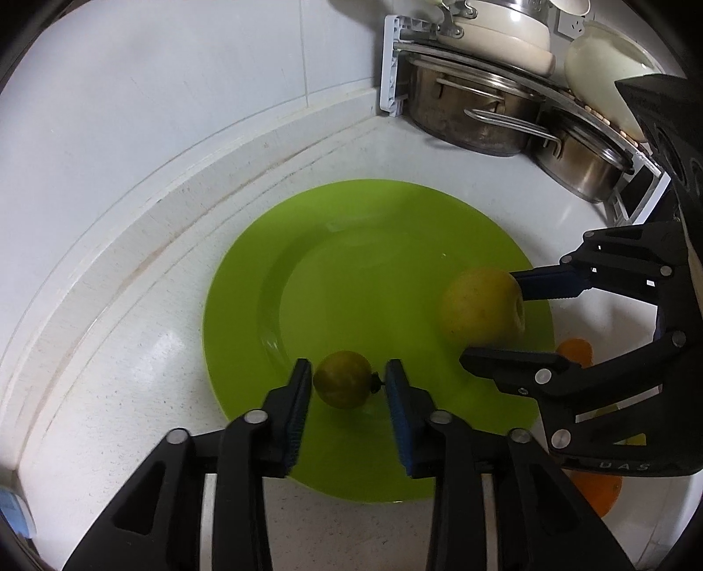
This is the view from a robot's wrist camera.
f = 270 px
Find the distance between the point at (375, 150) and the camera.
277 mm
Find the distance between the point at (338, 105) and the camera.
272 mm
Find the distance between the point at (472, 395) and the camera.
131 mm
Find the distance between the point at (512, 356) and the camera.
98 mm
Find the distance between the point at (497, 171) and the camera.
268 mm
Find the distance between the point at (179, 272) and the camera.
187 mm
